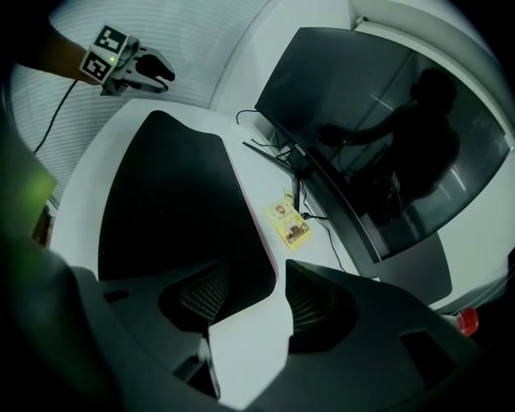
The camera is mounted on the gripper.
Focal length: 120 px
**Whats the length of the small yellow card at (286, 220)**
9.8 centimetres

**How far off is the small yellow card at (286, 220) from whoever took this picture?**
24.6 centimetres

